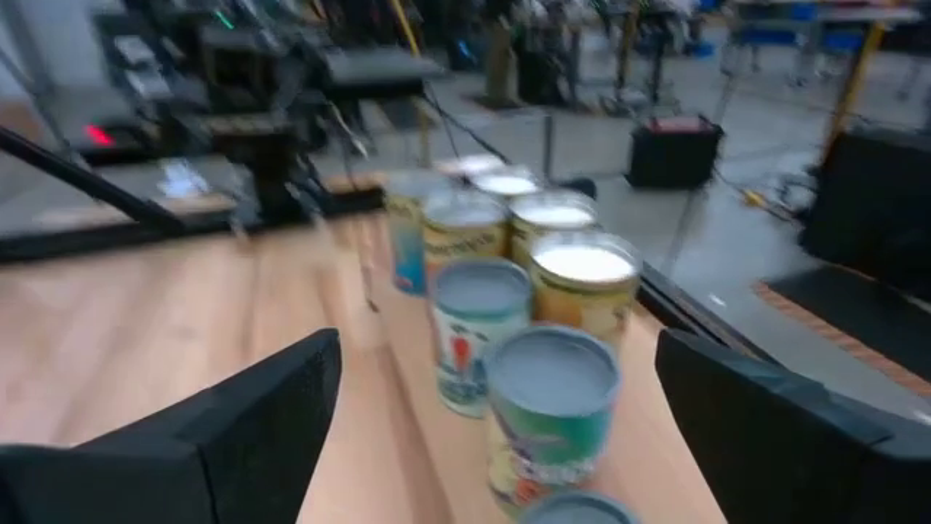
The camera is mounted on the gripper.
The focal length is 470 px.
What is the lateral distance, with direction, from the gripper tips to the blue can near (412, 184)? In cm, please.
Left: 5.4 cm

Depth reading at the blue can near (412, 184)? In cm, please.
40.8 cm

